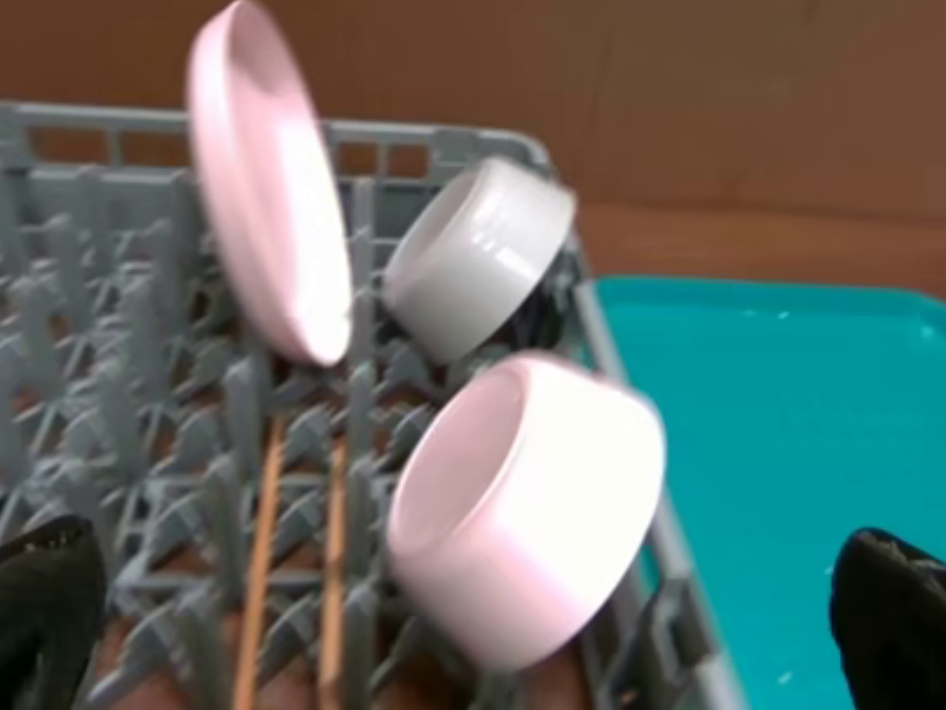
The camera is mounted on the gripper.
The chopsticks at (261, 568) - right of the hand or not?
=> No
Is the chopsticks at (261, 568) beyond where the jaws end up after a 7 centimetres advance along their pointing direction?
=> Yes
